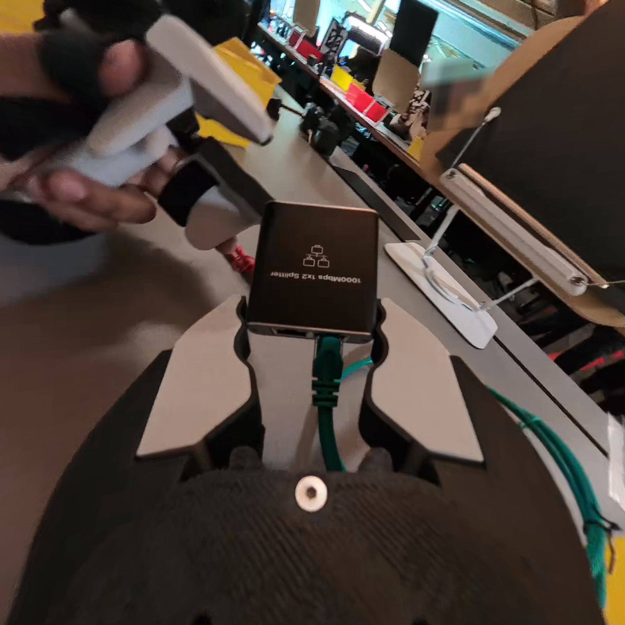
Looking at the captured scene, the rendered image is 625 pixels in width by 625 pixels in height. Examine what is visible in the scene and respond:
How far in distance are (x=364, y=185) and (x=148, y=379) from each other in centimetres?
68.6

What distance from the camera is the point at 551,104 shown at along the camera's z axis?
0.314 m

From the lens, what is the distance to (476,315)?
1.516 ft

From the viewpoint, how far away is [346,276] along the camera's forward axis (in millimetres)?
108

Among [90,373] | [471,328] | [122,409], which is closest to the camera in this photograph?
[122,409]

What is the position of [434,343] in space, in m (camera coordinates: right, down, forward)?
(0.045, 0.012, 0.096)

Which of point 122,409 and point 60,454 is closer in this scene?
point 122,409

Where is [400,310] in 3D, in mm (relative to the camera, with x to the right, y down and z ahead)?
(39, -1, 116)

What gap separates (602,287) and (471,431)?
1.169ft

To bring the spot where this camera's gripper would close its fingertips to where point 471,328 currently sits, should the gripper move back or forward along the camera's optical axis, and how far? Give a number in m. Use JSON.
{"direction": "forward", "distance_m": 0.273}

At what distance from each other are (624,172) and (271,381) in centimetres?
42.9

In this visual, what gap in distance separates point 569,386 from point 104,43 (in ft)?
2.369

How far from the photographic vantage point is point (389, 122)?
2.364 m

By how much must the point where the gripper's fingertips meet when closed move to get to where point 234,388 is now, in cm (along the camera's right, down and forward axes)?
(-2.3, 2.9, -6.9)

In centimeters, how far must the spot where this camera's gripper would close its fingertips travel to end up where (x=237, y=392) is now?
7.9

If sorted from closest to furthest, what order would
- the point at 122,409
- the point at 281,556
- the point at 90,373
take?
the point at 281,556 < the point at 122,409 < the point at 90,373

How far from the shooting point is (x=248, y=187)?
0.168 meters

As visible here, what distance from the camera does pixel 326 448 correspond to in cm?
9.9

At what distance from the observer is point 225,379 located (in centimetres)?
8.0

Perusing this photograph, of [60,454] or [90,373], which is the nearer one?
[60,454]

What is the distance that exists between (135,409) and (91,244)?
0.170m

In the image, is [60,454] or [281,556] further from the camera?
[60,454]

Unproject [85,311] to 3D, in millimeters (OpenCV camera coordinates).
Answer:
(-133, -1, 154)

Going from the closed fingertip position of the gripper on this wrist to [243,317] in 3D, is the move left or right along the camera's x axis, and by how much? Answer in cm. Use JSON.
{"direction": "left", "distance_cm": 3.1}

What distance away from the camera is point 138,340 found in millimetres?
158

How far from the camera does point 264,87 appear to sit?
352 mm

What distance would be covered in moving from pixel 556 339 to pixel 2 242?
2213 millimetres
